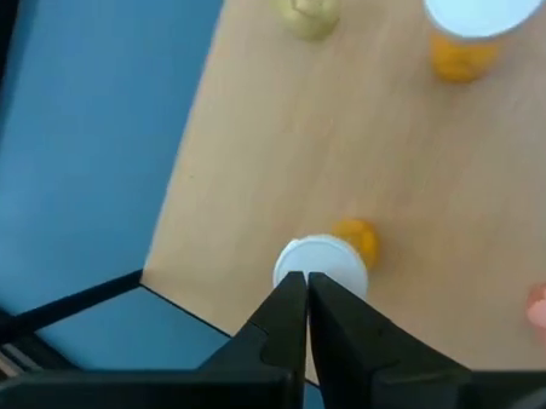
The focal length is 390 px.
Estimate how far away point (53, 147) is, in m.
0.274
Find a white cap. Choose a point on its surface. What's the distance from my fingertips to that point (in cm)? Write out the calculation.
Where the fingertips would meet: at (308, 288), depth ≈ 11.0 cm
White cap: at (319, 253), depth ≈ 11.2 cm
Ahead = object depth - fingertip depth = 11.2 - 11.0 = 0.2 cm
Right of the fingertips ≈ 0.3 cm
Down from the fingertips ≈ -1.0 cm
Straight-line distance = sqrt(ahead^2 + right^2 + down^2) = sqrt(0.2^2 + 0.3^2 + (-1.0)^2) = 1.1 cm
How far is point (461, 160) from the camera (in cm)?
14.6
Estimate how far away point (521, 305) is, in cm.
14.5
